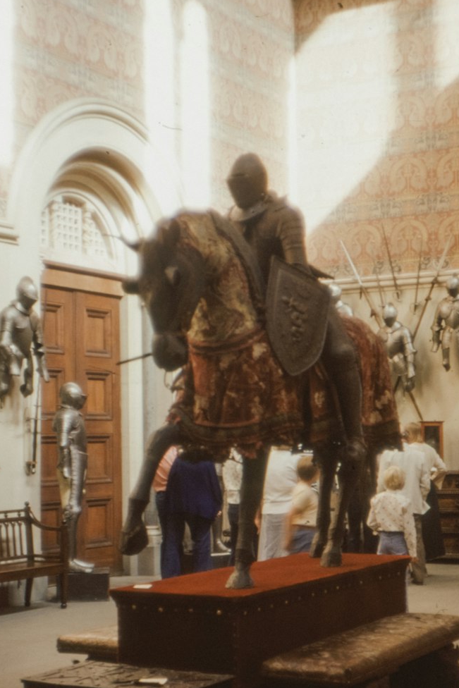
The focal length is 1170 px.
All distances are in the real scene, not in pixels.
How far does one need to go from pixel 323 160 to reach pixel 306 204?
2.12ft

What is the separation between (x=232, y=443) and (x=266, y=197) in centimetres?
125

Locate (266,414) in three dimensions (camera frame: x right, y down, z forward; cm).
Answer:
(17, 32, 530)

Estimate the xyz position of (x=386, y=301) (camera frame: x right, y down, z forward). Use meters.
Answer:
(2.06, -0.56, 15.28)

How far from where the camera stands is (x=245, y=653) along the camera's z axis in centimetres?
500

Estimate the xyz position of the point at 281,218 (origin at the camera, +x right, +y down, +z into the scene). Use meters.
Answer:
(0.25, -0.60, 5.57)

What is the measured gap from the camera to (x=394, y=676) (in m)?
5.71

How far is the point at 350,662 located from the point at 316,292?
1744 mm

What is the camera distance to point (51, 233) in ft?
41.9

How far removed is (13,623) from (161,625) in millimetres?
4819

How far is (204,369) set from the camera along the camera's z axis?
5.25 m

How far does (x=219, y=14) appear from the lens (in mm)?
14741

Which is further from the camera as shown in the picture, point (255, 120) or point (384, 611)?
point (255, 120)

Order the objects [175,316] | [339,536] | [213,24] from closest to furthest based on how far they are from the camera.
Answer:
[175,316] → [339,536] → [213,24]

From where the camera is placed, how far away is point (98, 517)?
511 inches

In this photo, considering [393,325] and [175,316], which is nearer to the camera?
[175,316]

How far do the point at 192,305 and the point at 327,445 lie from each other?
139 cm

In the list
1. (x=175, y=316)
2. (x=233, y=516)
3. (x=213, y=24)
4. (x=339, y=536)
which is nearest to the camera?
(x=175, y=316)

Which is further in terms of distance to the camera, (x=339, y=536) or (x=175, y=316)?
(x=339, y=536)

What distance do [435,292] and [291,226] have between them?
9701 mm

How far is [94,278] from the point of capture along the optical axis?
13247 mm

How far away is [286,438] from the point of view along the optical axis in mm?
5435

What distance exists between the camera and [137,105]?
13325 mm
